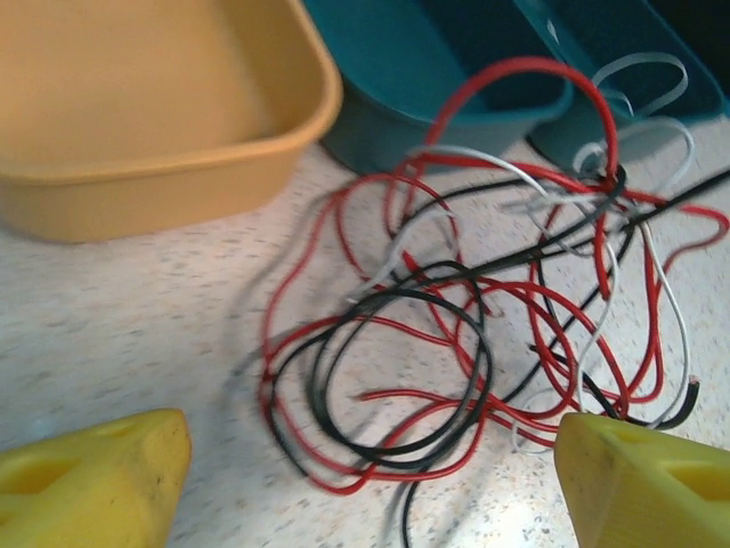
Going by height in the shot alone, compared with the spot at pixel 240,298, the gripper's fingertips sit lower.
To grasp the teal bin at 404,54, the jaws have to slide right.
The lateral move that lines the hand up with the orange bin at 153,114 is 12cm to the left.
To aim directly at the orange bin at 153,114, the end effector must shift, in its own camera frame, up.
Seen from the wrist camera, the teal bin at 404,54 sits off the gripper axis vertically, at 7cm up.
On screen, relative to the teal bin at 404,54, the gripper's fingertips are lower.
